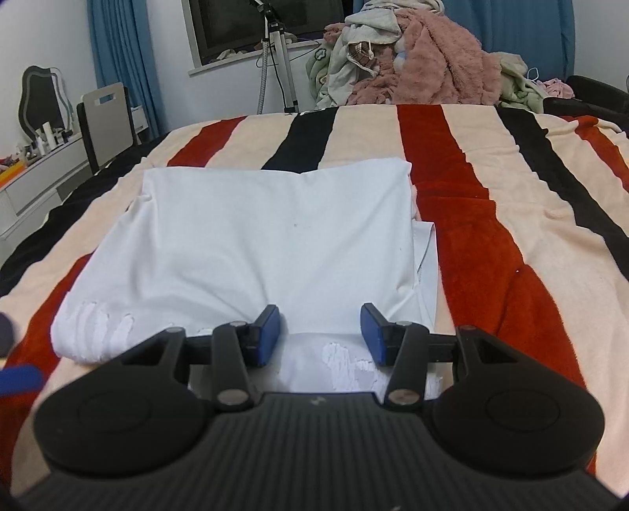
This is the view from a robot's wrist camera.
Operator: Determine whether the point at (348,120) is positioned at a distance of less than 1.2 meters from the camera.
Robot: Yes
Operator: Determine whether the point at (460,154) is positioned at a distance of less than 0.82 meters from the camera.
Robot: Yes
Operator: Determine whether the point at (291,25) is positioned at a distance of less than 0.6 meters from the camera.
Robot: No
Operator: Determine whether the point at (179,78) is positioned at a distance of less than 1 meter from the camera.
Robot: No
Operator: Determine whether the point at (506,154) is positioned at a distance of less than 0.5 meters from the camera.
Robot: Yes
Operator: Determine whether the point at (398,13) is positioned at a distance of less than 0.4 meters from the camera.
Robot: No
